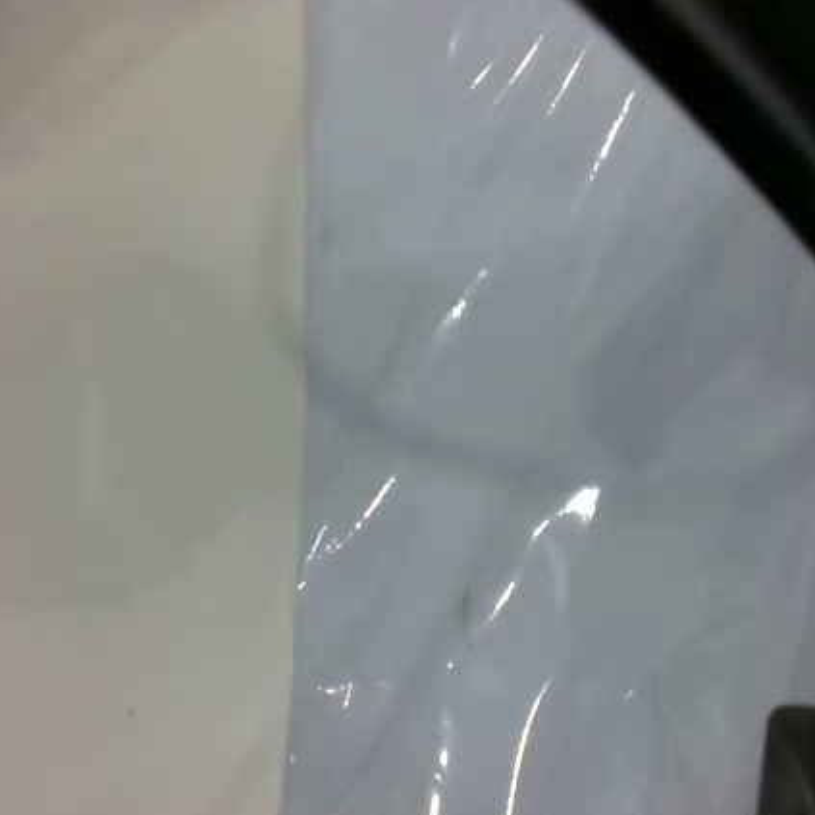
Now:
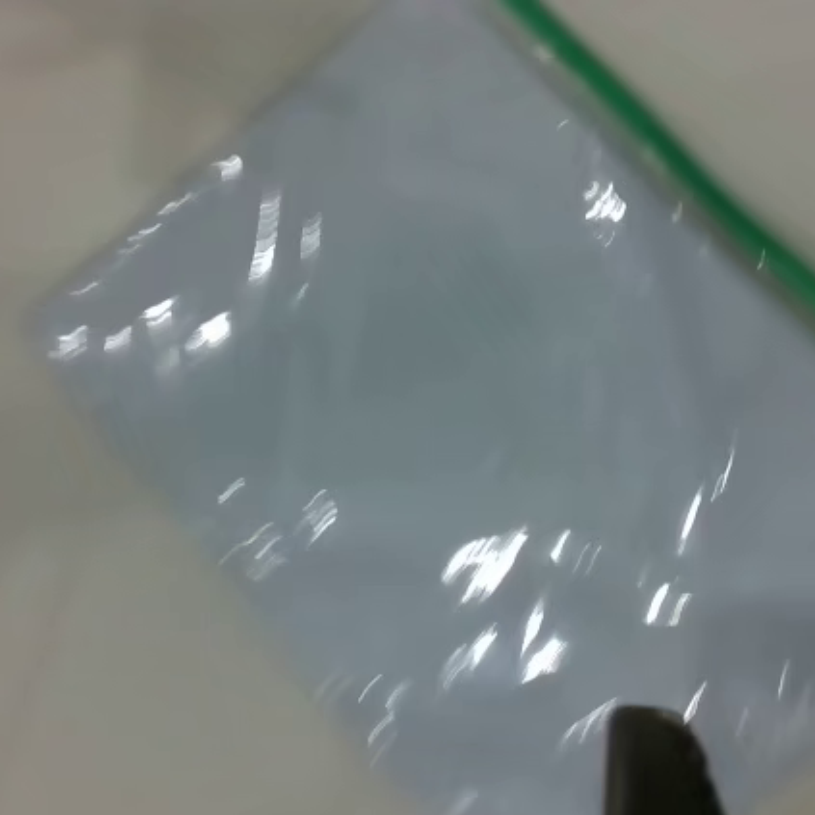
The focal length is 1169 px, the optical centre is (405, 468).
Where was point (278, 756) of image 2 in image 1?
out of view
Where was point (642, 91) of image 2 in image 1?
out of view
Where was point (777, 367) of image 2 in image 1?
out of view
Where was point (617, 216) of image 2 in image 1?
out of view
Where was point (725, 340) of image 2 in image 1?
out of view
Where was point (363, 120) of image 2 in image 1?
out of view
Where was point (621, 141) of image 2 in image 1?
out of view
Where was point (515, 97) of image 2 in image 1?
out of view
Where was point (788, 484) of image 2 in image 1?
out of view
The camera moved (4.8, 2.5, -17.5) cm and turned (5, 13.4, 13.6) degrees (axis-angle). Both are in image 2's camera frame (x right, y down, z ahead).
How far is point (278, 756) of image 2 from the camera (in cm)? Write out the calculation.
Match in image 1: out of view, so can't triangulate
Estimated depth ≈ 42.4 cm
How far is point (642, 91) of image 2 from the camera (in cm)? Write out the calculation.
Match in image 1: out of view, so can't triangulate
Estimated depth ≈ 40.1 cm
